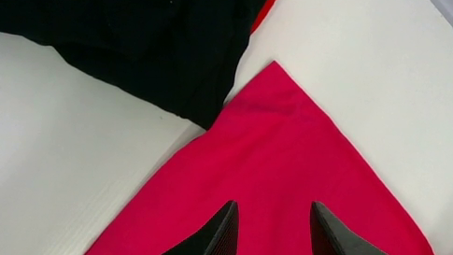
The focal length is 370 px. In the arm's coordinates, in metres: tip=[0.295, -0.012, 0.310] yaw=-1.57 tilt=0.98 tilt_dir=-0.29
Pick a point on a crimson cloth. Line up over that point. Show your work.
Crimson cloth: at (273, 155)
Spot straight below the gripper: (174, 193)
Gap right in the image ≈ 0.119 m
Gap up in the image ≈ 0.047 m
Image right, in the arm's axes = (cos(yaw), sin(yaw)) = (cos(-1.57), sin(-1.57)) = (0.001, -1.000)
Image up, in the arm's axes = (-sin(yaw), cos(yaw)) = (1.000, 0.001)
Move = gap right * image right + gap up * image up = 0.119 * (0.001, -1.000) + 0.047 * (1.000, 0.001) = (0.047, -0.119) m
New position = tip + move = (0.295, -0.012) + (0.047, -0.119) = (0.342, -0.131) m
Length of the move = sqrt(0.047^2 + (-0.119)^2) = 0.128 m
Lined up before moving (within 0.02 m)? 0.128 >= 0.02, so no
